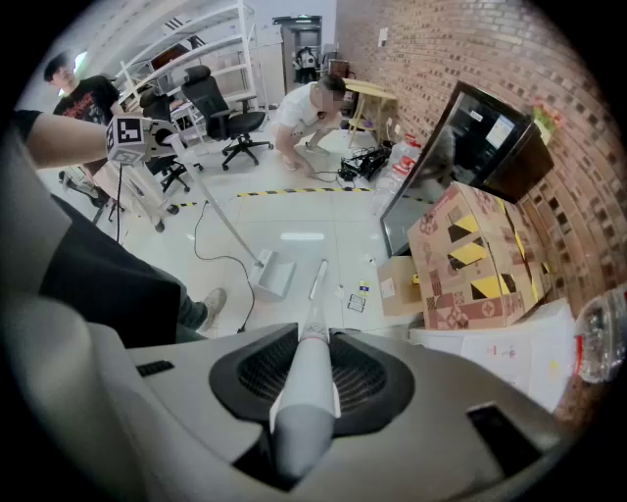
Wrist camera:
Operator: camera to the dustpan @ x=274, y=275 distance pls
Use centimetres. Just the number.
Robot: 88.4
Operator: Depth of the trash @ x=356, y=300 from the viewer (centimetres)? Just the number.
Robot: 85.4
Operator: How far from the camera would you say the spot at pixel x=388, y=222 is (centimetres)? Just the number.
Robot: 96.1
